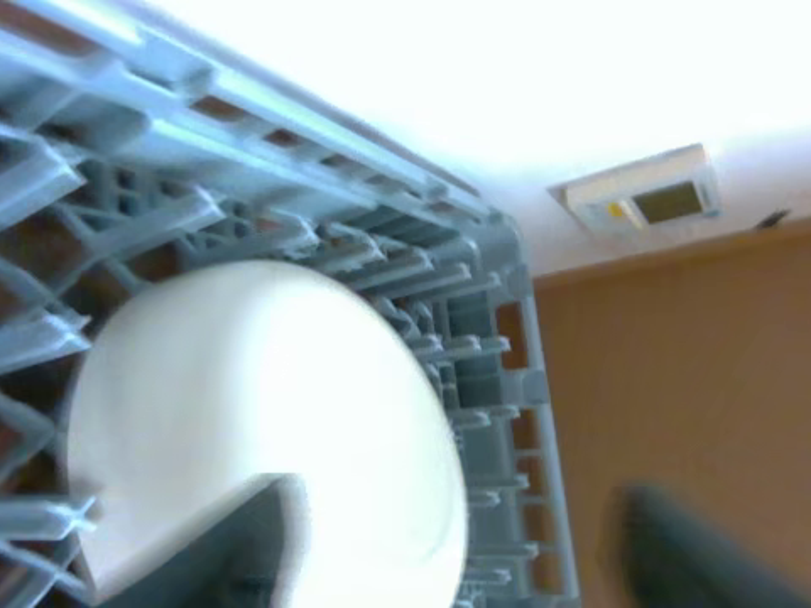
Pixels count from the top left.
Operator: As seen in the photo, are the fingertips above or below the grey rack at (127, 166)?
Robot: Below.
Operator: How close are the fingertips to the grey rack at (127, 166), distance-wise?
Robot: 26.3 centimetres.
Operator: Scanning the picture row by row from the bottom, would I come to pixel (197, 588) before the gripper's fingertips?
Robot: Yes.
